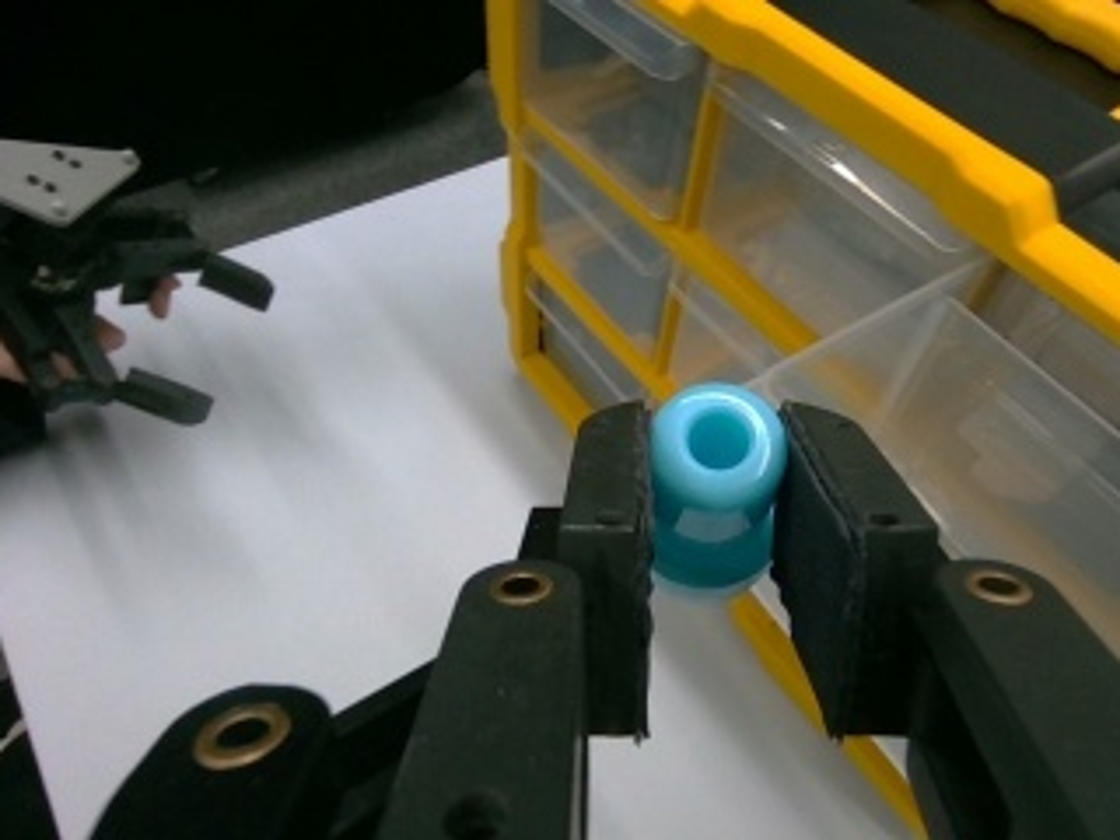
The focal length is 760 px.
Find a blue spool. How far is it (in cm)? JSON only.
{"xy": [715, 446], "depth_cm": 10.2}
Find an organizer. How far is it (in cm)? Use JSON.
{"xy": [866, 218], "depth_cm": 24.3}
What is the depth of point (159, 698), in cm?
38.9
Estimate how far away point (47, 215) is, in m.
0.34
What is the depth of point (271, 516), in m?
0.46
